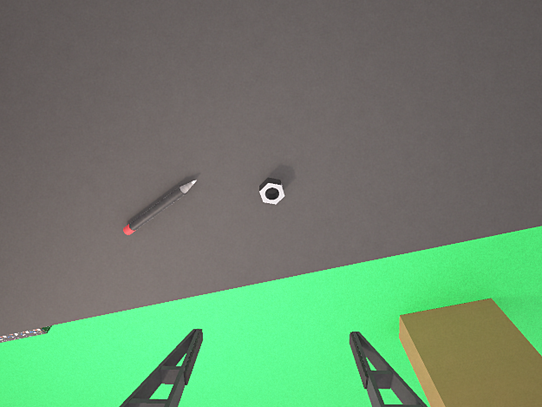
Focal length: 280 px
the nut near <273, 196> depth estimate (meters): 0.409
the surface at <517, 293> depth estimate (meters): 1.960
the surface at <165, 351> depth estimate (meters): 2.120
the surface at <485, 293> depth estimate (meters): 1.942
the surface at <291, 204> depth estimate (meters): 0.427
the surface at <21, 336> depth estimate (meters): 1.360
